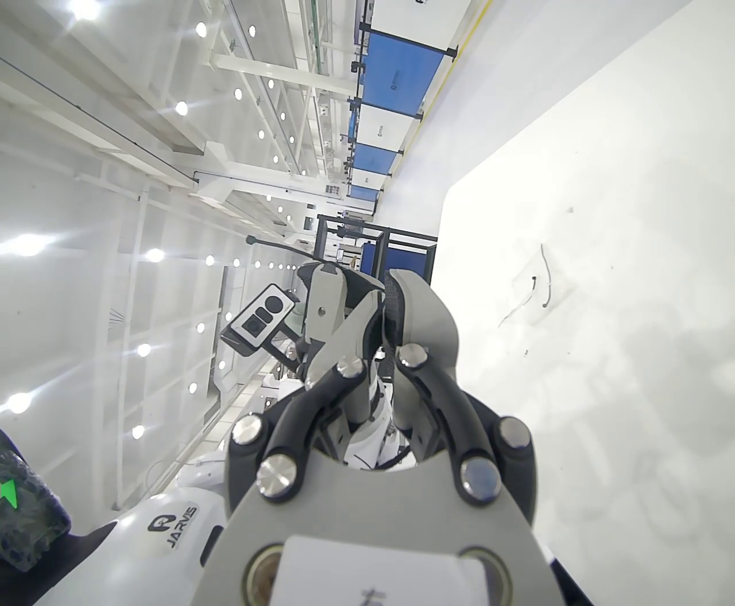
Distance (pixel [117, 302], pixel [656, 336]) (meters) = 4.75
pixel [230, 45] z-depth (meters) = 3.85
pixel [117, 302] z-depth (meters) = 3.34
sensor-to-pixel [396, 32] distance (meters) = 3.07
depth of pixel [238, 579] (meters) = 0.04
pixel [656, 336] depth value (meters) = 0.24
